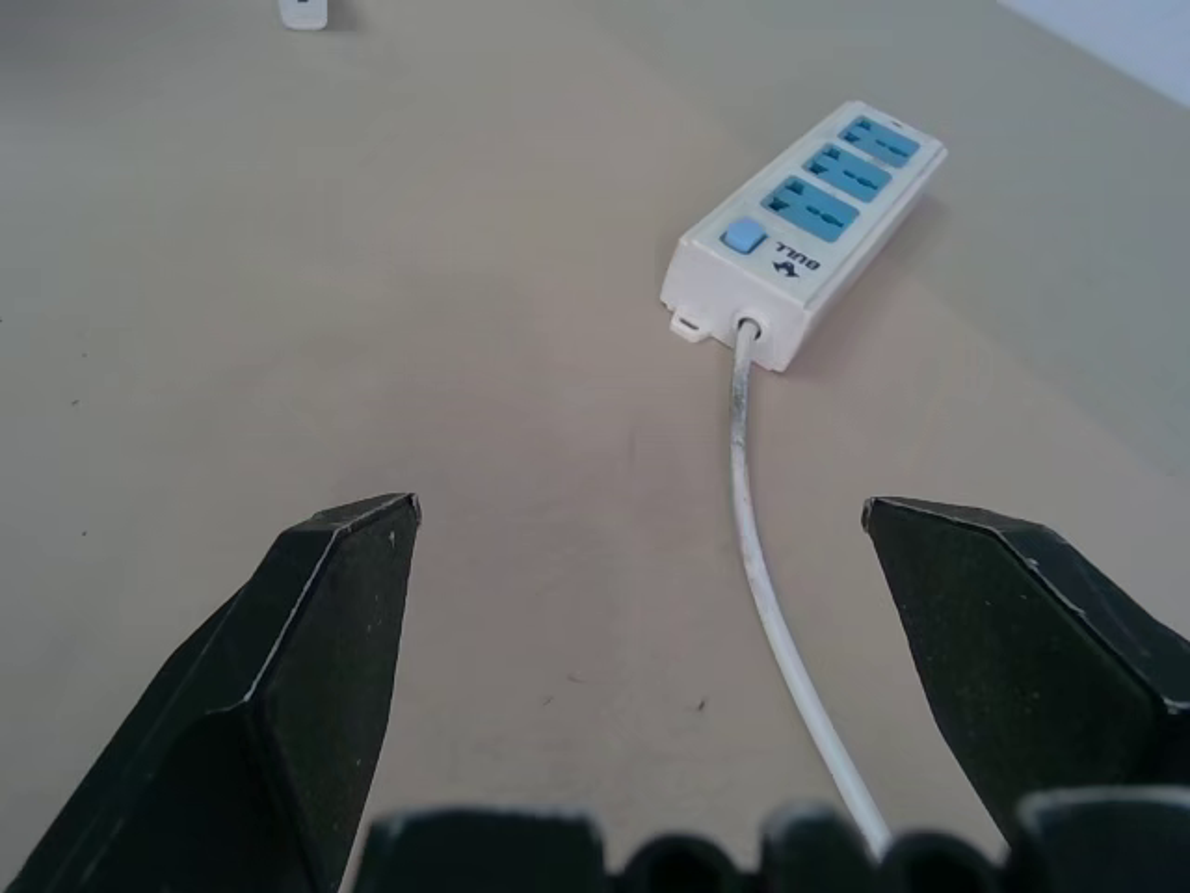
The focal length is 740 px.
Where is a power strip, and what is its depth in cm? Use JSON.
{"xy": [770, 259], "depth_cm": 27.3}
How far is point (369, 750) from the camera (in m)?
0.08
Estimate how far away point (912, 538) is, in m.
0.09
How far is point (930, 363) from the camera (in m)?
0.33
